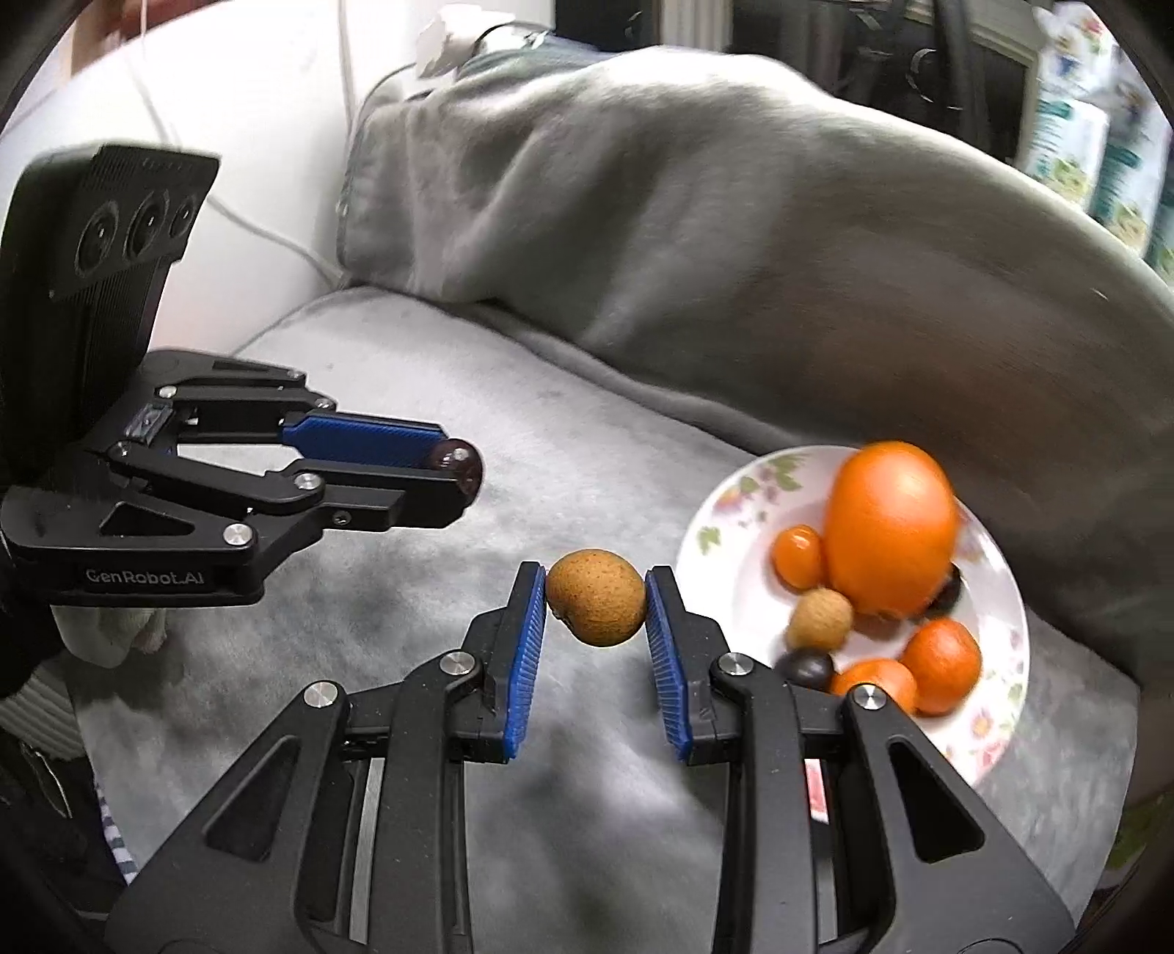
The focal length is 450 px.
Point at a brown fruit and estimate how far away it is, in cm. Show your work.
Position in the image: (593, 588)
Endpoints: (561, 558), (634, 632)
Apparent size = √((634 − 561)² + (632 − 558)²) = 104 px
Real size ≈ 2.7 cm
Depth = focal length × real size ÷ apparent size = 450 × 2.7 ÷ 104 = 11.7 cm
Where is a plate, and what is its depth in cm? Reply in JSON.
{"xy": [723, 571], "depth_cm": 17.4}
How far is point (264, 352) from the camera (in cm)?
34.7
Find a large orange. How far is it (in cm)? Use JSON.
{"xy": [890, 521], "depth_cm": 14.4}
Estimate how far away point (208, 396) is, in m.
0.111
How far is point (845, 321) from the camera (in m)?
0.174
